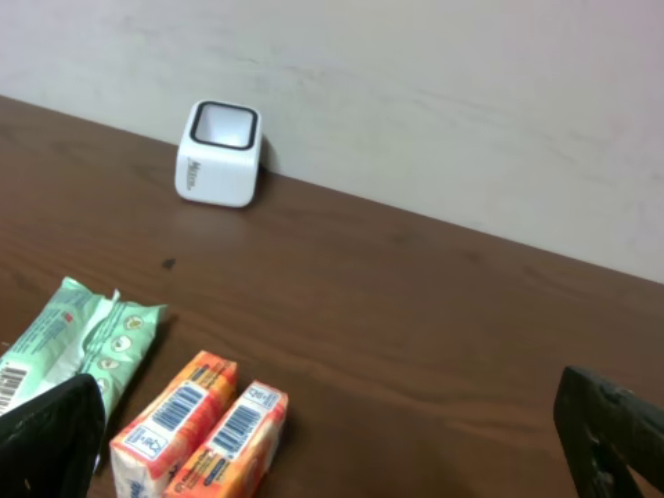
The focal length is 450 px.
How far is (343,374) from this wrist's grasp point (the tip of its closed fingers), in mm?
247

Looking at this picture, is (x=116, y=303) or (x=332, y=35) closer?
(x=116, y=303)

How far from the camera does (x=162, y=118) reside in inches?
24.57

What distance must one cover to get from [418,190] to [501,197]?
0.11 meters

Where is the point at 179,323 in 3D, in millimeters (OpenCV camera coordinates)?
(-117, 57, 341)

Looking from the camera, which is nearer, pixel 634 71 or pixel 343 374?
pixel 343 374

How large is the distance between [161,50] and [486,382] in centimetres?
55.2

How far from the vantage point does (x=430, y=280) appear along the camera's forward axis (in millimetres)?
477

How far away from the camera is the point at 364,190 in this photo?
2.026 feet

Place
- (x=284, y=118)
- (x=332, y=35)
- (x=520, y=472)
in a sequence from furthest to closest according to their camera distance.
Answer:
(x=284, y=118), (x=332, y=35), (x=520, y=472)

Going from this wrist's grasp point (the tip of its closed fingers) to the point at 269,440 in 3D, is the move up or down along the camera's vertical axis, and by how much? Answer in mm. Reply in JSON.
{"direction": "down", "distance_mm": 61}

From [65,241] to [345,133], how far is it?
351mm

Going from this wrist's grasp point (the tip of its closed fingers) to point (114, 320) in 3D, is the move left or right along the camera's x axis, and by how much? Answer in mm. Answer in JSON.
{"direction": "left", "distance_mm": 143}

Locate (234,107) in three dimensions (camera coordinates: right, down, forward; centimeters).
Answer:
(-11.9, -17.4, 54.5)

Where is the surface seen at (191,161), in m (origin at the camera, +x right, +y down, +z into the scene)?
(-0.152, -0.095, 0.481)

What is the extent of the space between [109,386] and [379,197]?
1.430ft

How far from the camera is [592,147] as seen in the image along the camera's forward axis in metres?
0.54

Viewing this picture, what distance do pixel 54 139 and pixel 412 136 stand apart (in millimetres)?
461

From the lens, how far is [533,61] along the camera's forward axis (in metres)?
0.51

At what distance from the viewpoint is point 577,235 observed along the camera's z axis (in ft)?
1.94

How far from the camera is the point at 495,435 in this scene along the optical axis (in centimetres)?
31.8

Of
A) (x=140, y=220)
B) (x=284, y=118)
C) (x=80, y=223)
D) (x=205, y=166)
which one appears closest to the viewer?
(x=80, y=223)

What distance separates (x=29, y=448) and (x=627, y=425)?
0.10m

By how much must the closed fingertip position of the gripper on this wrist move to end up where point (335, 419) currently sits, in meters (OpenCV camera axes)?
(0.005, 0.079, 0.204)

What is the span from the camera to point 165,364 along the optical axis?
0.30 m

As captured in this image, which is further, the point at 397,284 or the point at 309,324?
the point at 397,284

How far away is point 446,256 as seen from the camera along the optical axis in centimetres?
53.1
